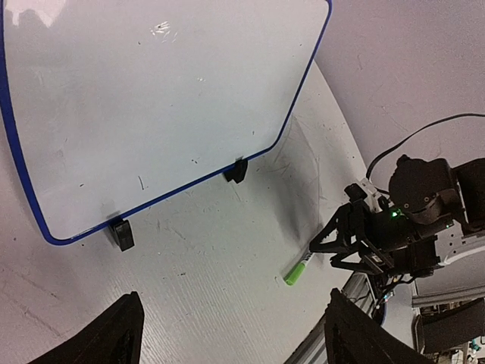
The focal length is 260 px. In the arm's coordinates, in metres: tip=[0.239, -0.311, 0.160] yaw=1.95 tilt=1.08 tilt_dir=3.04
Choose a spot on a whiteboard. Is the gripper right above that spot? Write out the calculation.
Whiteboard: at (135, 100)
Spot straight below the gripper: (123, 293)
Gap right in the picture: about -0.046 m, after correcting for the viewing angle (in raw pixels, the point is right of the landing spot)
Gap up in the picture: about 0.112 m
Picture right, in the arm's axes = (cos(yaw), sin(yaw)) = (cos(1.95), sin(1.95)) = (-0.370, 0.929)
Picture up, in the arm's axes = (-sin(yaw), cos(yaw)) = (-0.929, -0.370)
Move = gap right * picture right + gap up * picture up = -0.046 * (-0.370, 0.929) + 0.112 * (-0.929, -0.370) = (-0.087, -0.084) m
Target = tip + move = (0.239, -0.311) + (-0.087, -0.084) = (0.152, -0.395) m
Distance to move = sqrt((-0.087)^2 + (-0.084)^2) = 0.121 m
Lined up (within 0.02 m)? 0.121 >= 0.02, so no
